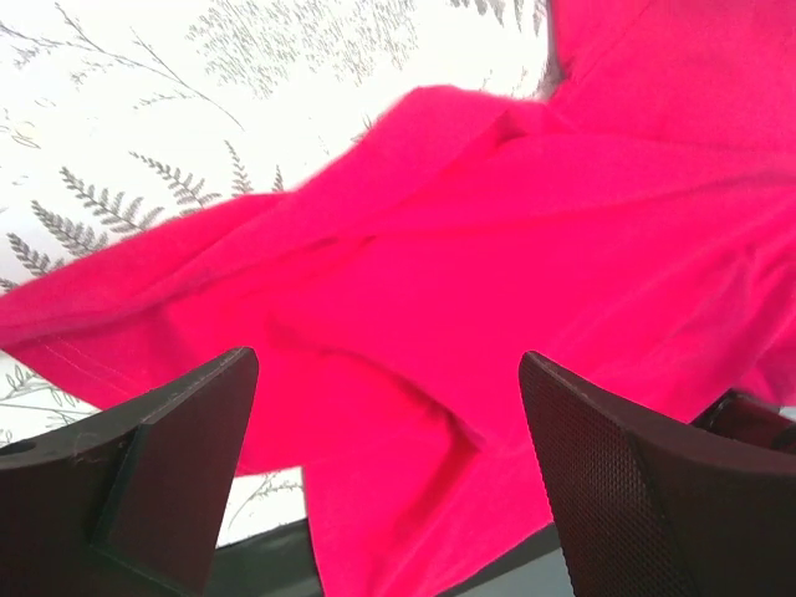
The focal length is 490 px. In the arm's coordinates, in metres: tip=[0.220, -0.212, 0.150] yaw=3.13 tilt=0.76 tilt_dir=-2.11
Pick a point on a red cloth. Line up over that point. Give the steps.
Red cloth: pixel (606, 229)
Going straight down, the gripper lands at: (284, 285)
Offset right in the image ≈ 0.229 m
Offset up in the image ≈ 0.022 m
Image right, in the arm's axes = (cos(yaw), sin(yaw)) = (cos(3.13), sin(3.13)) = (-1.000, 0.012)
Image up, in the arm's axes = (-sin(yaw), cos(yaw)) = (-0.012, -1.000)
Move = offset right * image right + offset up * image up = 0.229 * (-1.000, 0.012) + 0.022 * (-0.012, -1.000) = (-0.229, -0.019) m
Goal = tip + move = (0.220, -0.212) + (-0.229, -0.019) = (-0.009, -0.231) m
Distance to move = sqrt((-0.229)^2 + (-0.019)^2) = 0.230 m
Lined up already (within 0.02 m)? 0.230 >= 0.02, so no
